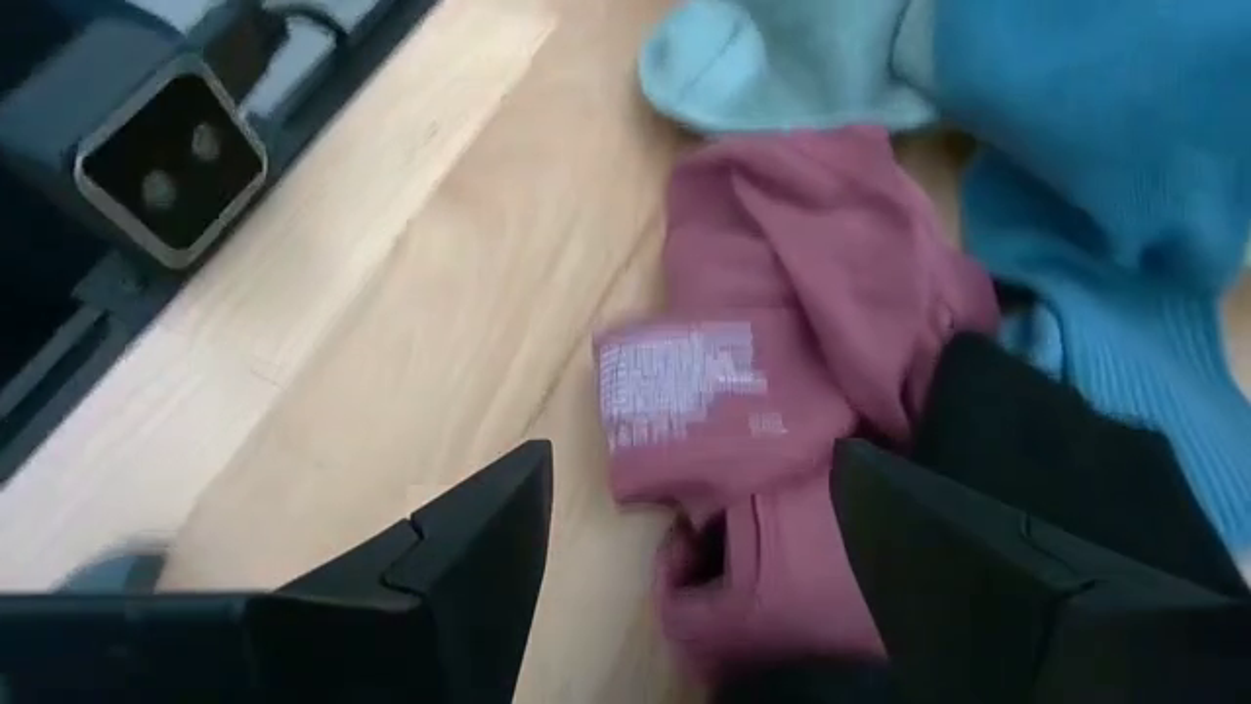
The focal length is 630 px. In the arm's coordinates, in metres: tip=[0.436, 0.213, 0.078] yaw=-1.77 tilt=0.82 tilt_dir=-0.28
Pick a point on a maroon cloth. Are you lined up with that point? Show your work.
Maroon cloth: pixel (784, 372)
Going straight down, the gripper lands at: (657, 513)
Offset right in the picture: about 0.032 m
Offset up in the picture: about 0.036 m
Picture right, in the arm's axes = (cos(yaw), sin(yaw)) = (cos(-1.77), sin(-1.77)) = (-0.198, -0.980)
Picture up, in the arm's axes = (-sin(yaw), cos(yaw)) = (0.980, -0.198)
Move = offset right * picture right + offset up * picture up = 0.032 * (-0.198, -0.980) + 0.036 * (0.980, -0.198) = (0.029, -0.038) m
New position = tip + move = (0.436, 0.213) + (0.029, -0.038) = (0.465, 0.175) m
Distance to move = sqrt(0.029^2 + (-0.038)^2) = 0.048 m
Lined up (within 0.02 m)? 0.048 >= 0.02, so no
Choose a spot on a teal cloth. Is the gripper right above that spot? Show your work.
Teal cloth: pixel (1095, 216)
Going straight down, the gripper lands at: (657, 513)
Offset right in the picture: about 0.133 m
Offset up in the picture: about 0.088 m
Picture right, in the arm's axes = (cos(yaw), sin(yaw)) = (cos(-1.77), sin(-1.77)) = (-0.198, -0.980)
Picture up, in the arm's axes = (-sin(yaw), cos(yaw)) = (0.980, -0.198)
Move = offset right * picture right + offset up * picture up = 0.133 * (-0.198, -0.980) + 0.088 * (0.980, -0.198) = (0.060, -0.148) m
New position = tip + move = (0.436, 0.213) + (0.060, -0.148) = (0.496, 0.065) m
Distance to move = sqrt(0.060^2 + (-0.148)^2) = 0.160 m
Lined up (within 0.02 m)? 0.160 >= 0.02, so no
